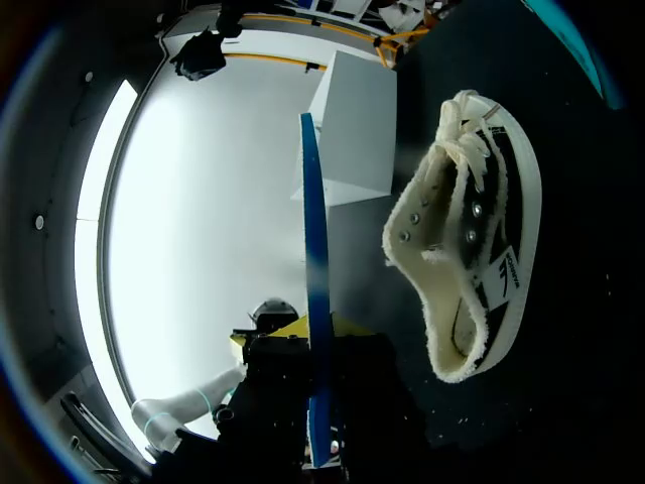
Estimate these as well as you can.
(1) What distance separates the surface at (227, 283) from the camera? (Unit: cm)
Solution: 145.7 cm.
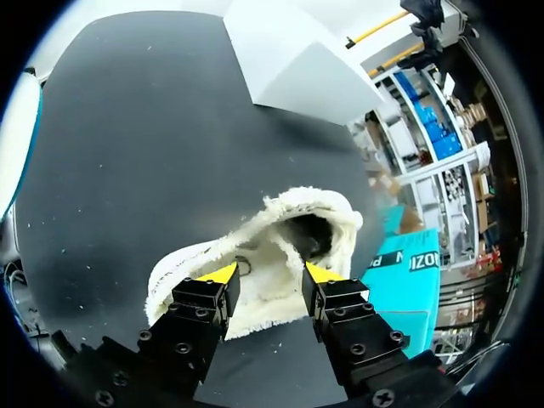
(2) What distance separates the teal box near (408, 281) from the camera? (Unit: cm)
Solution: 21.1 cm.
